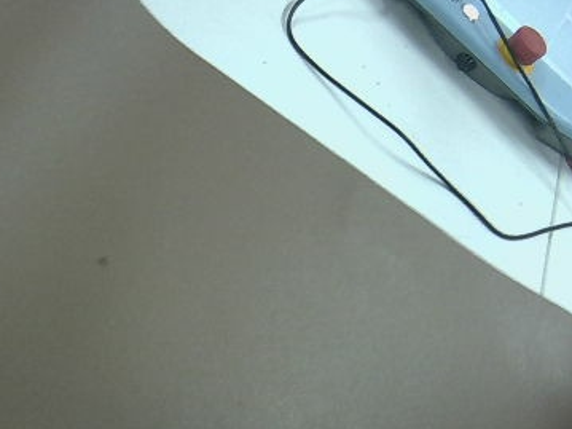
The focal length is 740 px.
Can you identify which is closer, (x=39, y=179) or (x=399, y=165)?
(x=39, y=179)

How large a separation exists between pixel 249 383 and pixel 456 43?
0.437 meters

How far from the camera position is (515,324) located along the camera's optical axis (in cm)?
35.8

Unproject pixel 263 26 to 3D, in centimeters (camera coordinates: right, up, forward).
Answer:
(-1.7, 13.3, 54.2)

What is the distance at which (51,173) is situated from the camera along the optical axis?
0.874 feet

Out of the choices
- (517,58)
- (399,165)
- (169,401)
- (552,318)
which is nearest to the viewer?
(169,401)

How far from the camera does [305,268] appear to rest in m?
0.308

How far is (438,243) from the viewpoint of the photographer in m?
0.358

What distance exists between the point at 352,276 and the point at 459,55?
1.192 feet

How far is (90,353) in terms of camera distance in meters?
0.240

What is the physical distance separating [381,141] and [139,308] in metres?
0.325

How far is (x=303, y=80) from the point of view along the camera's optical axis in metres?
0.535

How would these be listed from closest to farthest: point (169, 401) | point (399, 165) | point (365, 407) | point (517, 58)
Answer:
point (169, 401)
point (365, 407)
point (399, 165)
point (517, 58)

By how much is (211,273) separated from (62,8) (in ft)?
0.415

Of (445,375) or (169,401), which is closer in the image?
(169,401)

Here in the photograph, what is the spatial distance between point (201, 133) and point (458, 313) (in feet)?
0.462

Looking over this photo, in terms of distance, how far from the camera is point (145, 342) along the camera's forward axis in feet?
0.829

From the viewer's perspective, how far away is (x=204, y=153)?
12.19 inches

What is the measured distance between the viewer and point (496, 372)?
0.337 meters

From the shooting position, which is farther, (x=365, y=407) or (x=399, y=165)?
(x=399, y=165)

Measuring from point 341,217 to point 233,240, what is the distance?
6.0 centimetres

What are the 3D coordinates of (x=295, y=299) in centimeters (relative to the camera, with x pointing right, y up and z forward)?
(0.4, -3.4, 29.8)

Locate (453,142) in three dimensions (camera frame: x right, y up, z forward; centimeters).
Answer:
(12.6, 5.4, 59.0)
